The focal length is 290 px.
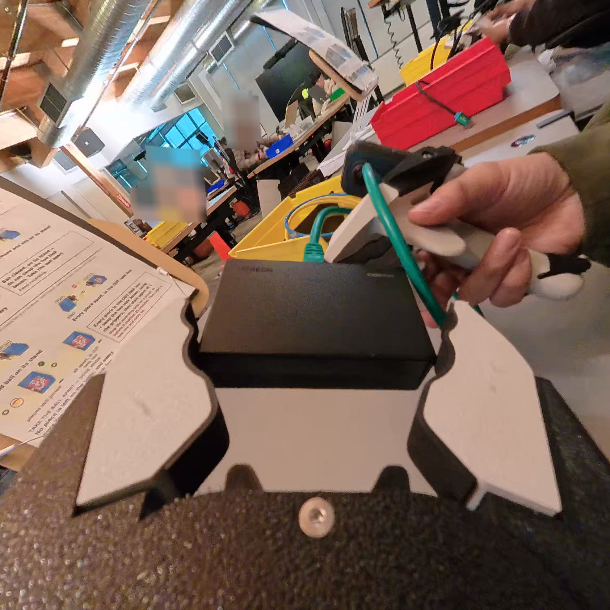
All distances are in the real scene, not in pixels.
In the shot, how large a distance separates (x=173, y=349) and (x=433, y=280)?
177mm

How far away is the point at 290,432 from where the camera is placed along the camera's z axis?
30.9 cm

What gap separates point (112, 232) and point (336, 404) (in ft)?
1.54

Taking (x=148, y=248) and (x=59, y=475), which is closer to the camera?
(x=59, y=475)

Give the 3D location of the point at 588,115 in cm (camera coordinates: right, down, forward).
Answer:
(77.2, -51.2, 77.5)

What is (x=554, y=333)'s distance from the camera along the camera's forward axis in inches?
8.91

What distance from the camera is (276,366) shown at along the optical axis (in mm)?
104

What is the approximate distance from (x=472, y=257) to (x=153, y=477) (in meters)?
0.19

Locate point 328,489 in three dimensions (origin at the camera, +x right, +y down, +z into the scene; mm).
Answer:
(21, 157, 239)

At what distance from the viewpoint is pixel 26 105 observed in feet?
17.12

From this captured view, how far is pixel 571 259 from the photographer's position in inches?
6.71

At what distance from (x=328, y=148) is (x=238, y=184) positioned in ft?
4.86

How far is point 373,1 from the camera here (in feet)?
7.01

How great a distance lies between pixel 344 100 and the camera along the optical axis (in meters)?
3.89

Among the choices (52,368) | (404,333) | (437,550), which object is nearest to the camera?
(437,550)

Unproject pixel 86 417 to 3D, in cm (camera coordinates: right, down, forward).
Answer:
(-5.2, 2.7, 7.2)

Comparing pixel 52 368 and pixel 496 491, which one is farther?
pixel 52 368

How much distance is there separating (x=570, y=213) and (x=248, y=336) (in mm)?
210

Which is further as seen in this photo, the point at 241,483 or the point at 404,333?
the point at 404,333

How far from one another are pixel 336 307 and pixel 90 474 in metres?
0.09

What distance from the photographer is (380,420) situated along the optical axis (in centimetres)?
25.9

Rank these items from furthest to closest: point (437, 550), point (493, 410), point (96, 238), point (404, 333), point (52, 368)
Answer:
point (96, 238) → point (52, 368) → point (404, 333) → point (493, 410) → point (437, 550)

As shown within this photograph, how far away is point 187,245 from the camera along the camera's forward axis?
80.08 inches
